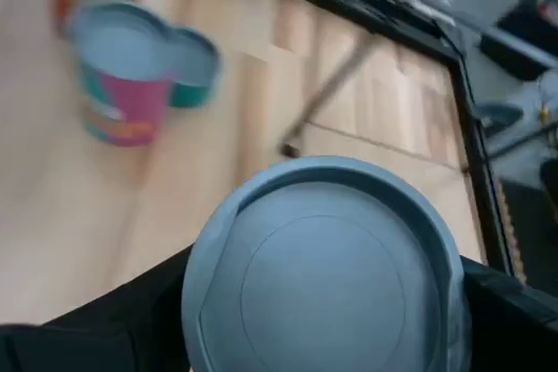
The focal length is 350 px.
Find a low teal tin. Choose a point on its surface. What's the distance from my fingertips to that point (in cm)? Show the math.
Where the fingertips would meet: at (315, 252), depth ≈ 10.9 cm
Low teal tin: at (196, 53), depth ≈ 30.5 cm
Forward = object depth − fingertip depth = 30.5 − 10.9 = 19.6 cm
Right of the fingertips ≈ -8.7 cm
Down from the fingertips ≈ -14.3 cm
Straight-line distance = √(forward² + right² + down²) = √(19.6² + (-8.7)² + (-14.3)²) = 25.8 cm
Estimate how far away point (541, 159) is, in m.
2.229
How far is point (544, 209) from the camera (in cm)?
202.1
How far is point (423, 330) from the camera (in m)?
0.082
